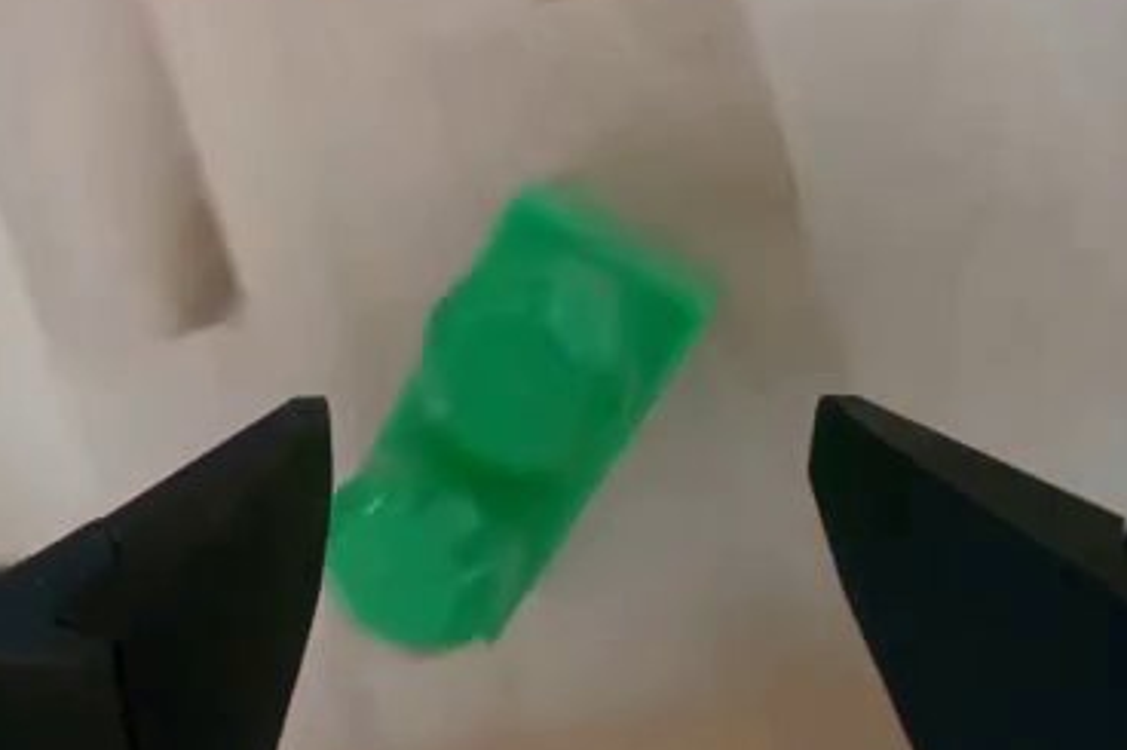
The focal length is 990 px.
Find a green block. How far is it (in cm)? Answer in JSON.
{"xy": [519, 420], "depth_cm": 12.2}
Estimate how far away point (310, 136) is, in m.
0.17
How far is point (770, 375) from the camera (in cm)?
14.4
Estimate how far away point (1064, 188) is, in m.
0.13
